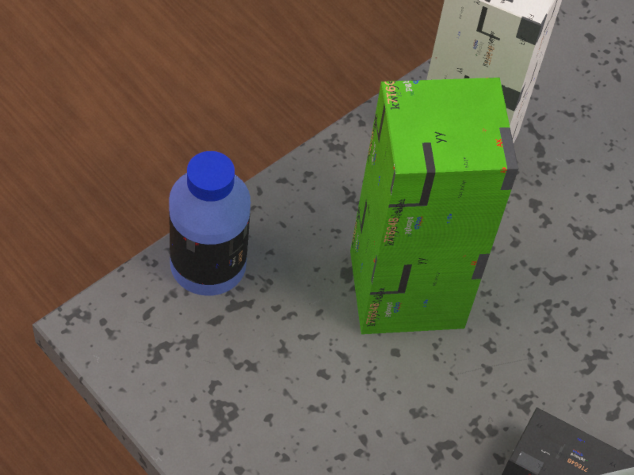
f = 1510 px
Question: From the bottle at (209,226), how far is the box at (430,202) in m? Tell me briefly.
Answer: Straight line: 0.155 metres.

Question: Edge to edge, how wide is the bottle in m? Tell me briefly.
Answer: About 0.051 metres, judging by the image.

